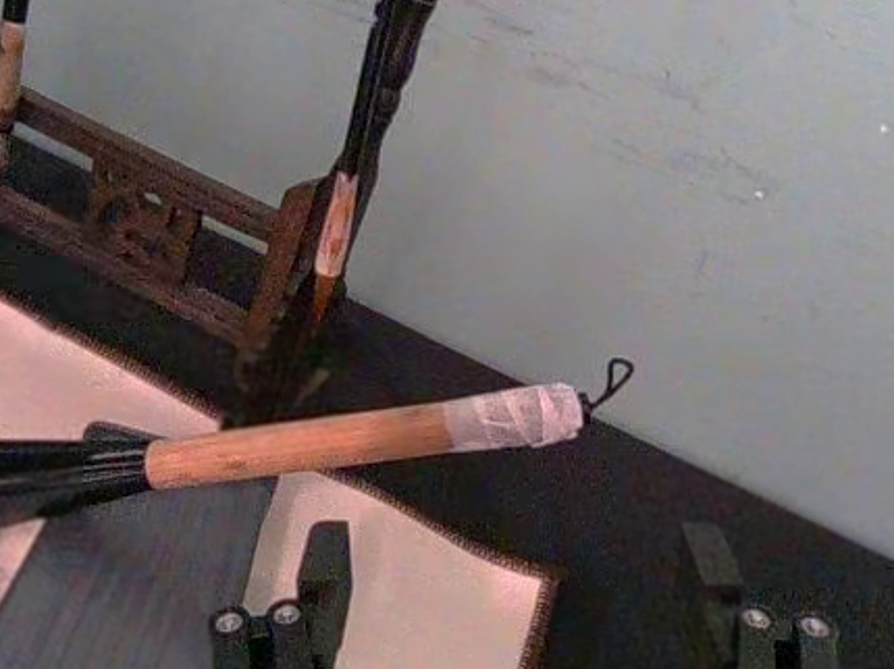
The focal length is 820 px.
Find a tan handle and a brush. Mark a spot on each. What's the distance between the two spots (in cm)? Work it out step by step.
Tan handle: at (535, 414), depth ≈ 20.5 cm
Brush: at (9, 55), depth ≈ 30.0 cm
Difference in the image plane ≈ 22.2 cm
Depth difference = 30.0 − 20.5 = 9.5 cm
Total distance = √(difference in the image plane² + depth difference²) = √(22.2² + 9.5²) = 24.1 cm
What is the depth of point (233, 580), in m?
0.238
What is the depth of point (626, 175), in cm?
43.2
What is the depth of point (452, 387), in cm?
45.0
